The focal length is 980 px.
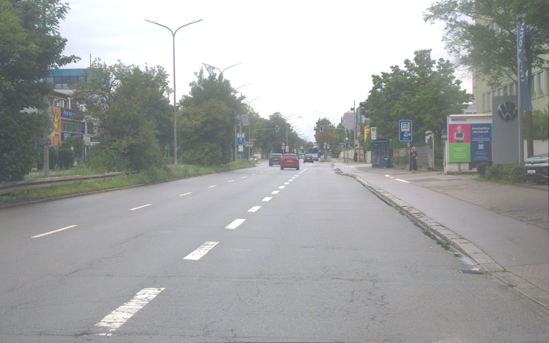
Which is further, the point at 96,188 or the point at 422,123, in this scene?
the point at 422,123

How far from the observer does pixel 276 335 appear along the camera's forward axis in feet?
27.5

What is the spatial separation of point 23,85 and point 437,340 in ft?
71.4

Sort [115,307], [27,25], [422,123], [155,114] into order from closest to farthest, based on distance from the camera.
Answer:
[115,307]
[27,25]
[155,114]
[422,123]

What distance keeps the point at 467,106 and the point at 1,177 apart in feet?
142

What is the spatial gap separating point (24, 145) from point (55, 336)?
20.5 metres

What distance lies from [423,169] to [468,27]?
22328 millimetres

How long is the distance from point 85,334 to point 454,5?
3466 centimetres

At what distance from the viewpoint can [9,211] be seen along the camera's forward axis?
24786 millimetres

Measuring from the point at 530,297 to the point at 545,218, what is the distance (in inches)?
432

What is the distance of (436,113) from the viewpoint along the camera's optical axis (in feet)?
225

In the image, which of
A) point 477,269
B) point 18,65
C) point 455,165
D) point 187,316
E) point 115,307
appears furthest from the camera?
point 455,165

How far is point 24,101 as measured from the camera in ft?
94.0

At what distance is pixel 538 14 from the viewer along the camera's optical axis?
72.1 feet

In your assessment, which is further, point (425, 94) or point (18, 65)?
point (425, 94)

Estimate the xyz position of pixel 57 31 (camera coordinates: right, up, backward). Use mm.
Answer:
(-6011, 3814, -27422)

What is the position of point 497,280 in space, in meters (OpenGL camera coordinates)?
(2.90, -1.44, -12.61)

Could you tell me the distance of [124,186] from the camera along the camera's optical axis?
40.2 metres

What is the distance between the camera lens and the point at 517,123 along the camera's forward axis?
44081 millimetres

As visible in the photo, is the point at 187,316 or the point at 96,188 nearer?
the point at 187,316

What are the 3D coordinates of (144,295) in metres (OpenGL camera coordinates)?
(-1.38, -1.36, -10.51)

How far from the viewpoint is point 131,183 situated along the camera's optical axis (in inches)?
1645

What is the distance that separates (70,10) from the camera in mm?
27132
